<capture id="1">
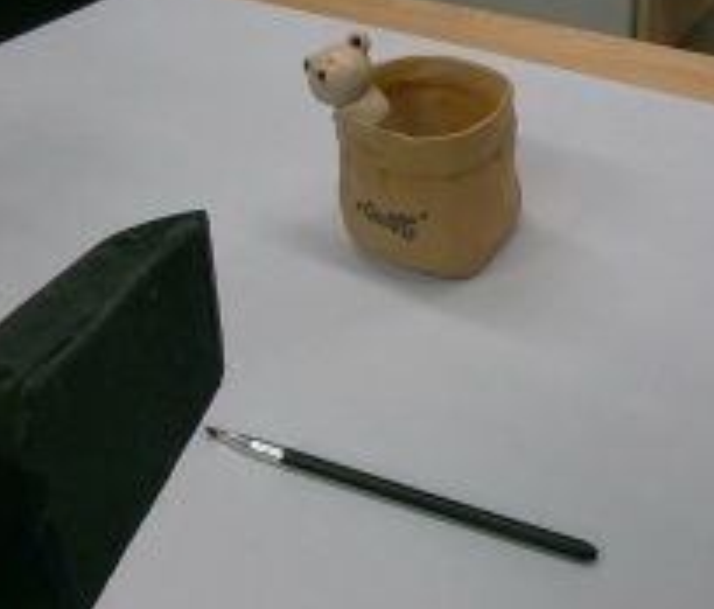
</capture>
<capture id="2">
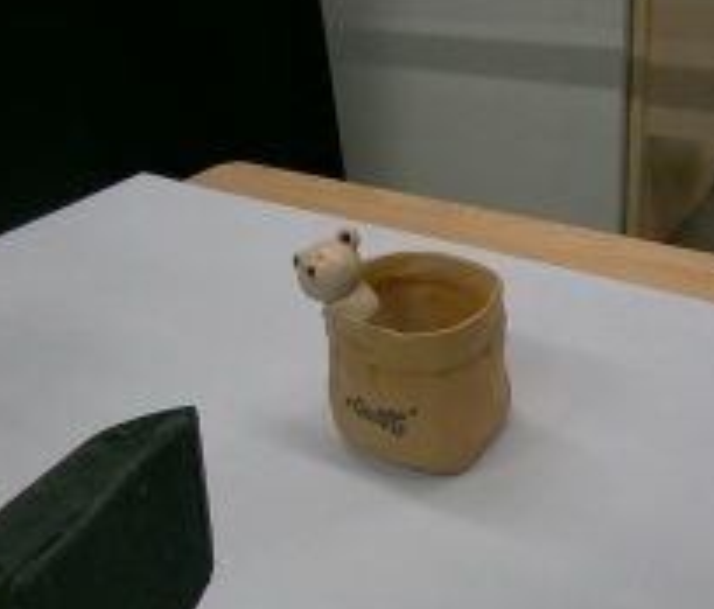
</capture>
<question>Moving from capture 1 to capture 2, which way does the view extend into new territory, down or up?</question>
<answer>Up</answer>
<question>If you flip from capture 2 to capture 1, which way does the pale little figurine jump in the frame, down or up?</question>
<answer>Up</answer>
